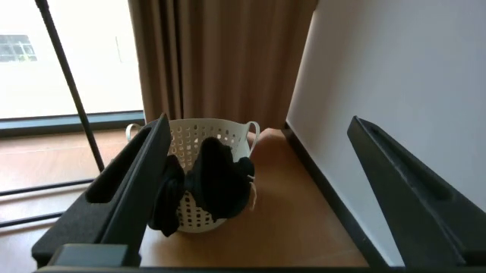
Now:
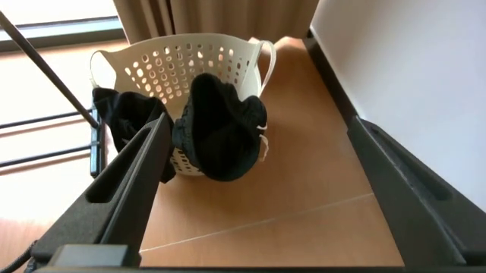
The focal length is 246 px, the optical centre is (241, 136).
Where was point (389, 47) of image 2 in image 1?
[341, 129]
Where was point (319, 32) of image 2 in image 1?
[293, 123]
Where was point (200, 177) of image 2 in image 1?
[198, 234]
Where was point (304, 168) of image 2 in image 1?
[289, 228]
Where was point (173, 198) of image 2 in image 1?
[172, 254]
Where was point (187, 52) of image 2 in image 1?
[194, 132]
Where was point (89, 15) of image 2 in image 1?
[115, 109]
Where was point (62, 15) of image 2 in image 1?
[94, 108]
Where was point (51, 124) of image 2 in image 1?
[69, 190]
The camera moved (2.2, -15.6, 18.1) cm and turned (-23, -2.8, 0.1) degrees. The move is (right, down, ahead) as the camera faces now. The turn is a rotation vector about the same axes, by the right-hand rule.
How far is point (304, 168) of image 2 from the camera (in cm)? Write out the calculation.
Match in image 1: (289, 228)
Lens distortion: small
With the camera's turn undone = (289, 228) rotated by (23, 2.8, -0.1) degrees = (298, 126)
Disparity in y = 126 − 168 = -42 px
Pixels from centre = 126 − 136 = -10 px
Depth = (focal length × move down − pixels from centre × move ahead) / disparity = (246 × (-15.6) − (-10) × 18.1) / (-42) = (-3837.6 − (-181)) / (-42) = -3656.6 / (-42) = 87.1 cm
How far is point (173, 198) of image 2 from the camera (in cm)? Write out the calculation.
Match in image 1: (172, 254)
Lens distortion: small
With the camera's turn undone = (172, 254) rotated by (23, 2.8, -0.1) degrees = (191, 147)
Disparity in y = 147 − 198 = -51 px
Pixels from centre = 147 − 136 = 11 px
Depth = (focal length × move down − pixels from centre × move ahead) / disparity = (246 × (-15.6) − 11 × 18.1) / (-51) = (-3837.6 − 199.1) / (-51) = -4036.7 / (-51) = 79.2 cm
